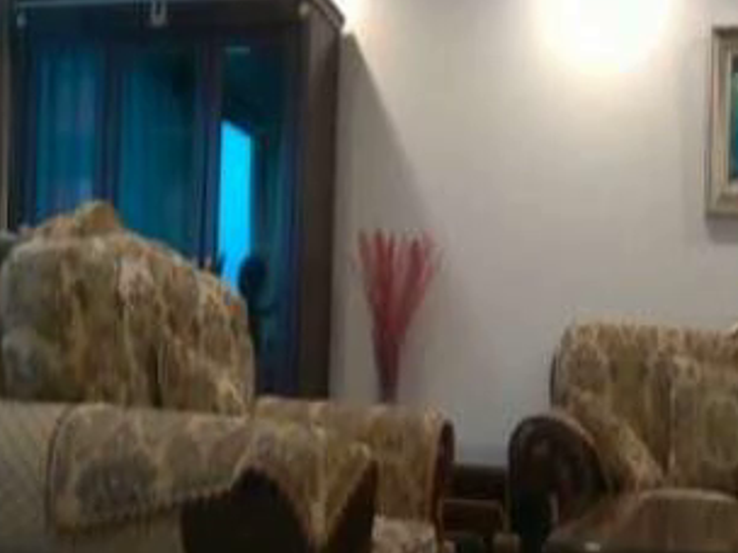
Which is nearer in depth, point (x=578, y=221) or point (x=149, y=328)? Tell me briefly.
point (x=149, y=328)
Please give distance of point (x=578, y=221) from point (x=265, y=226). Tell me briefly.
Close to 4.8 feet.
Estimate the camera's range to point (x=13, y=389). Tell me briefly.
The depth is 5.8 feet.
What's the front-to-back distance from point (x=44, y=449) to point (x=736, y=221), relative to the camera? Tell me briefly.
Point (x=736, y=221) is 6.1 feet farther back.
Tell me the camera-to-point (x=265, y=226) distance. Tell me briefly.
12.3 feet from the camera.
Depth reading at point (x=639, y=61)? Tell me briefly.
It's about 12.0 feet away.
